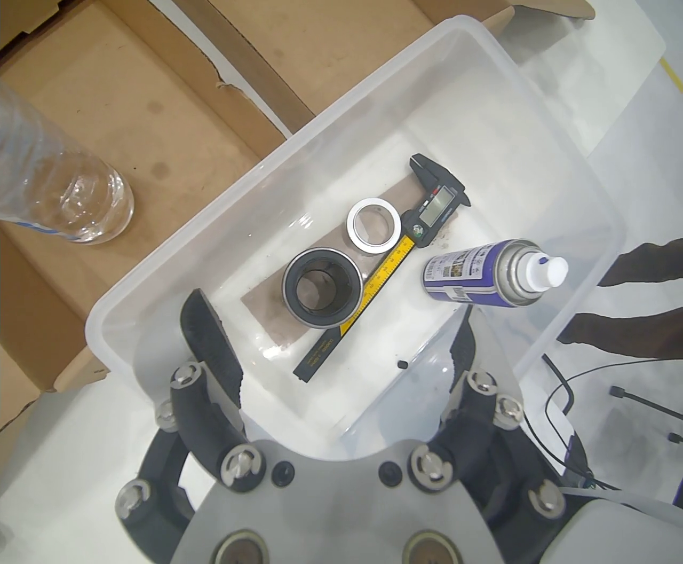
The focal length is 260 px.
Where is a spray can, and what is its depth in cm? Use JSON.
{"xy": [510, 273], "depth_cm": 14.9}
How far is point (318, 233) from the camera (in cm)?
23.1
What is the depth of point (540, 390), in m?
0.695
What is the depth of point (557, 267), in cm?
13.3
